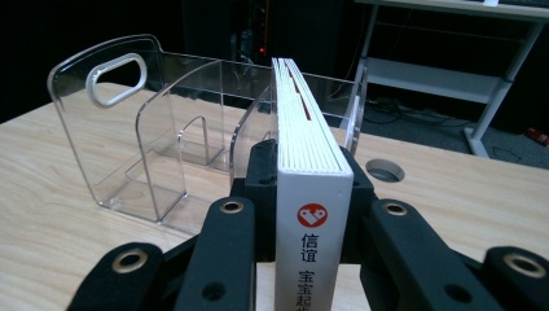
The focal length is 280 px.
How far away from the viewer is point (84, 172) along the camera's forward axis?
266 mm

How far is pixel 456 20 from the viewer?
145.1 cm

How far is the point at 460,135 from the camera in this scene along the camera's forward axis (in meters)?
1.68

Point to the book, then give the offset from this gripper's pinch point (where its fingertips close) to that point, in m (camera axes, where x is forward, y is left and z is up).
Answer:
[310, 188], offset (-0.041, 0.000, 0.000)

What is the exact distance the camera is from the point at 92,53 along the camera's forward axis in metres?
0.25

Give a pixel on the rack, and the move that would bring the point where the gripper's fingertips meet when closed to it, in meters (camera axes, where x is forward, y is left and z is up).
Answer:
(162, 130), offset (0.132, 0.106, 0.031)

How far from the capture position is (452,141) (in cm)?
161.5

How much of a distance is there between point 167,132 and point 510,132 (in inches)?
88.18

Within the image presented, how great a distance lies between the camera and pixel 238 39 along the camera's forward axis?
1.63 meters

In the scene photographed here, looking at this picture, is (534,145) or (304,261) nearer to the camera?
(304,261)

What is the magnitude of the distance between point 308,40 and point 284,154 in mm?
1559

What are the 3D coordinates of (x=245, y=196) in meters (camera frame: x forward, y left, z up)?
(0.082, 0.008, -0.012)

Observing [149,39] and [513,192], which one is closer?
[149,39]

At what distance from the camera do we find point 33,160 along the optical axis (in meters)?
0.35

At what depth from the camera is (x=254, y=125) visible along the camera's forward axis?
222 millimetres

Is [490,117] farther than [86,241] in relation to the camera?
Yes

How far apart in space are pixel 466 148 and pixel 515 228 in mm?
1524

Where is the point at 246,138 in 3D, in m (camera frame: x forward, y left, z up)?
(0.214, 0.020, 0.014)

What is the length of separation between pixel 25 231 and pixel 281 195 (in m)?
0.31
